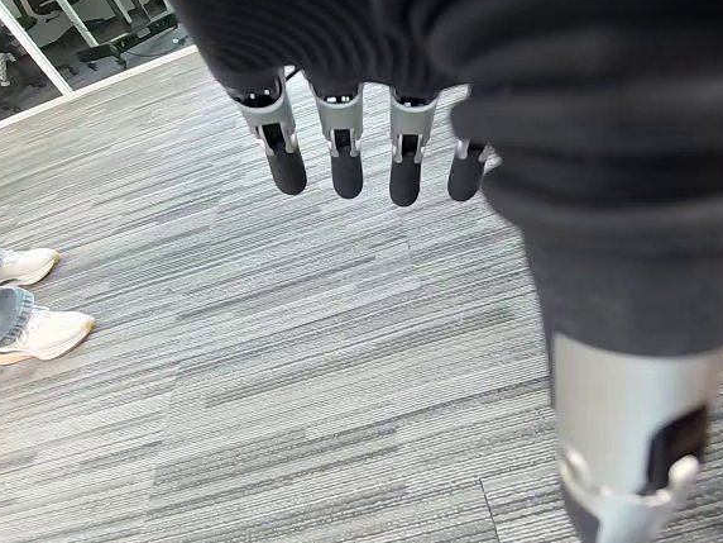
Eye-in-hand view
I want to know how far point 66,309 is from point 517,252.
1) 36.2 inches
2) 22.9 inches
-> 1
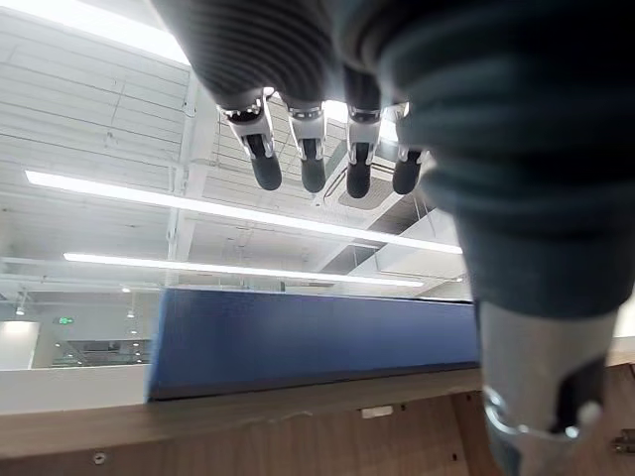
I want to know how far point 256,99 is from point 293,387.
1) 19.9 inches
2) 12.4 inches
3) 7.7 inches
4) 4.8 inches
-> 4
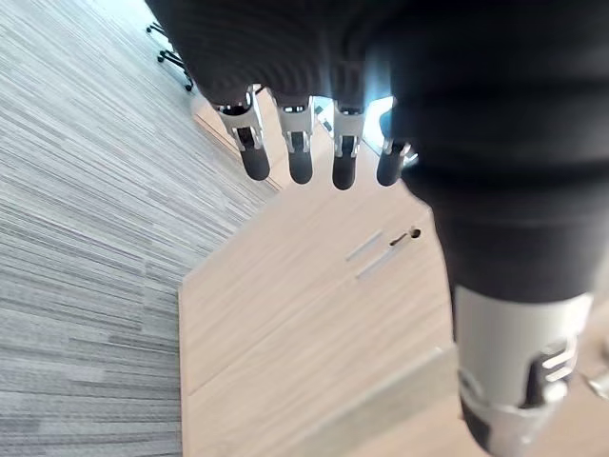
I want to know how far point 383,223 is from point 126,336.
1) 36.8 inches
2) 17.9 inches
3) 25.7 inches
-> 3
